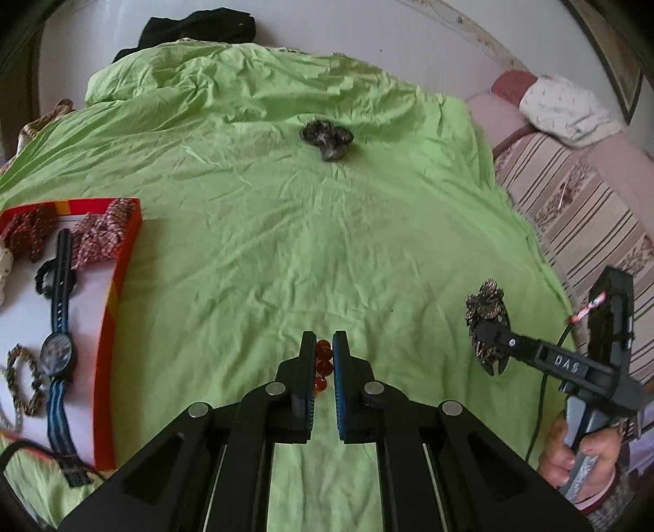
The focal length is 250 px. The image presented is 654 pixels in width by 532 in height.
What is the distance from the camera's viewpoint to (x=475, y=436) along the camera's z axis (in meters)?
0.052

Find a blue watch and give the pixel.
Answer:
(57, 343)

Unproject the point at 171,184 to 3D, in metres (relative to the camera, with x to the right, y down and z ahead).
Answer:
(-0.207, -0.120, 0.278)

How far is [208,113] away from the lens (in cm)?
40.8

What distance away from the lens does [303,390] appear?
0.260 feet

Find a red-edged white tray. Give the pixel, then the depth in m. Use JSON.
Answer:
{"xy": [119, 286], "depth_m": 0.169}

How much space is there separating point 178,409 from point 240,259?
0.153 meters

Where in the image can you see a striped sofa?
(580, 204)

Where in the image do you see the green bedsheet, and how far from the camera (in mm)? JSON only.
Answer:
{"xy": [285, 228], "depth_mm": 285}

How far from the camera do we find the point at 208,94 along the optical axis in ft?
1.272

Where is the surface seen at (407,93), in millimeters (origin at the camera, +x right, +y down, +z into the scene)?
(211, -461, 498)

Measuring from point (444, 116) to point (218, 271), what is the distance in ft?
2.096

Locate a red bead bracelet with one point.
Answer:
[322, 364]

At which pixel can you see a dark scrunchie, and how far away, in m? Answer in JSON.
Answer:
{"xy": [327, 136], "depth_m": 0.398}

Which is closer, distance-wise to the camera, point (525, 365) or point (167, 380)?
point (167, 380)

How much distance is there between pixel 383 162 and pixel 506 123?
548 mm

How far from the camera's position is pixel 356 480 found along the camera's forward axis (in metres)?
0.141

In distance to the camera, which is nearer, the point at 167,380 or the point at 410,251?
the point at 167,380

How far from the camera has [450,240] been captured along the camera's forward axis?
38.7 centimetres

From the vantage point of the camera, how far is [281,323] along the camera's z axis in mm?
216

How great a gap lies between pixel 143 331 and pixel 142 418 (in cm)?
7.3

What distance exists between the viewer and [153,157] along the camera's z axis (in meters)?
0.299

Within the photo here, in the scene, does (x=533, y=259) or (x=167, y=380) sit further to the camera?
(x=533, y=259)
